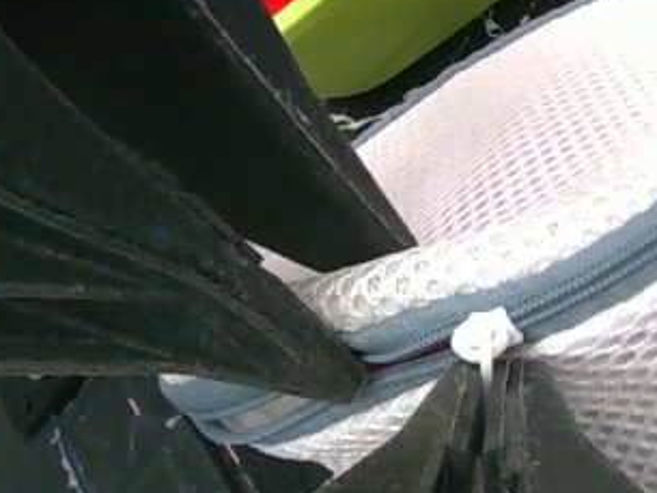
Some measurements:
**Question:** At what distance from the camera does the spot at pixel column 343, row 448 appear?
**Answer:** Estimated at 16.5 cm.

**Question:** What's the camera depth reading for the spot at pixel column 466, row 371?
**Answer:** Its depth is about 13.3 cm.

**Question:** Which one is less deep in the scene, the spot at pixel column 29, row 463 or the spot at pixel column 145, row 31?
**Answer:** the spot at pixel column 145, row 31

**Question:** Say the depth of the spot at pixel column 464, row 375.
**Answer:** It's roughly 13.1 cm from the lens.

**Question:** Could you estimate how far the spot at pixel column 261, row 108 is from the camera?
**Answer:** Its depth is about 14.3 cm.

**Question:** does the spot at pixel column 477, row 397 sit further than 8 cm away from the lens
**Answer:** Yes

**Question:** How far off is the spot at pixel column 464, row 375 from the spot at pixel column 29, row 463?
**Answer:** ~40.2 cm

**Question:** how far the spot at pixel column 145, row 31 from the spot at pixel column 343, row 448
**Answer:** About 7.5 cm, straight-line.

